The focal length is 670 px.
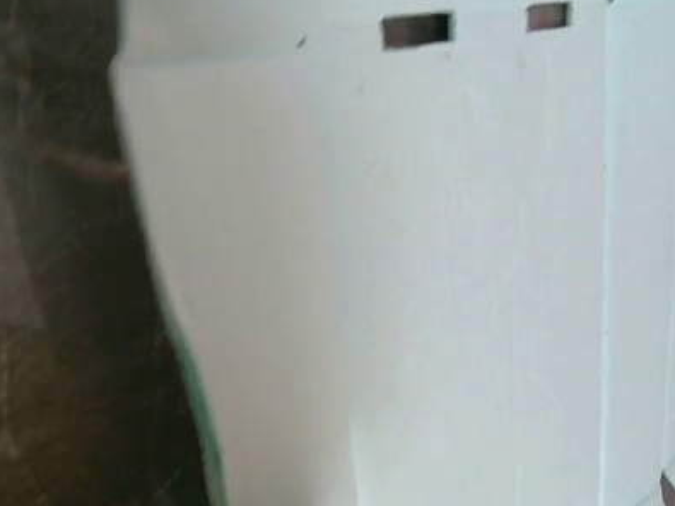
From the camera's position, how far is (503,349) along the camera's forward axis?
0.511 ft

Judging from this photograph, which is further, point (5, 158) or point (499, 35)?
point (499, 35)

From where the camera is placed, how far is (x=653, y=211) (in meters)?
0.202

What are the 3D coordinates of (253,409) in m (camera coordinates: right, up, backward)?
(-0.013, -0.025, -0.106)

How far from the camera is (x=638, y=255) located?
0.199m

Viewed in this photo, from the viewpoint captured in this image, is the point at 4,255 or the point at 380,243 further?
the point at 380,243

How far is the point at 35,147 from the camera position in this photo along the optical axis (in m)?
0.078

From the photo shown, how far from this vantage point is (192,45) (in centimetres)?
9.2

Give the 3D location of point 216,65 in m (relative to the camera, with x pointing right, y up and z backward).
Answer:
(-0.017, 0.026, -0.095)

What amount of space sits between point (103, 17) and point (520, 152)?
96 mm

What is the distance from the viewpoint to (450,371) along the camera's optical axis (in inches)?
5.62

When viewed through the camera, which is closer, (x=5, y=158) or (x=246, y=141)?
(x=5, y=158)

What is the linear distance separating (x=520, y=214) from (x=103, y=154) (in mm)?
98

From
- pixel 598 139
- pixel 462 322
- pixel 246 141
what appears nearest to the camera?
pixel 246 141

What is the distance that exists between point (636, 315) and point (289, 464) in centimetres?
13.1

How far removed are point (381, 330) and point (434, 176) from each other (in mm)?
31

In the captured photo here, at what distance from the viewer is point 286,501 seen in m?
0.113

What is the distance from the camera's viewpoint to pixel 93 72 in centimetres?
8.2

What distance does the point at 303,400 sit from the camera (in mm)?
114

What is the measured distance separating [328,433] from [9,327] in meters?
0.061

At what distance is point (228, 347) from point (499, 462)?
0.089 metres

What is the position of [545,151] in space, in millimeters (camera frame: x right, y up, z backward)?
(46, 22, -158)

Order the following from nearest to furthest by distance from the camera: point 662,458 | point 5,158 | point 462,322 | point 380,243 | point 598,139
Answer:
point 5,158
point 380,243
point 462,322
point 598,139
point 662,458
